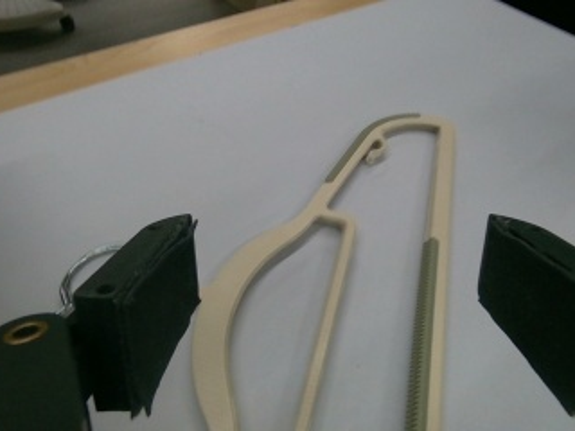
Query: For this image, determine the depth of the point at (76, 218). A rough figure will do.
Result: About 256 millimetres.
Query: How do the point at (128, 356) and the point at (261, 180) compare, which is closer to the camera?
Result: The point at (128, 356).
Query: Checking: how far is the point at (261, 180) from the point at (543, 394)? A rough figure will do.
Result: About 209 millimetres.
